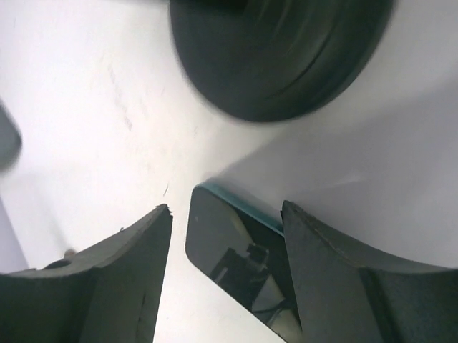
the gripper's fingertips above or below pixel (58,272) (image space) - Above
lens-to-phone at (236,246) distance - 17.0 centimeters
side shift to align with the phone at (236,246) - Right 0.5 centimeters
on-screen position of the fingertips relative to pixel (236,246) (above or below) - Above
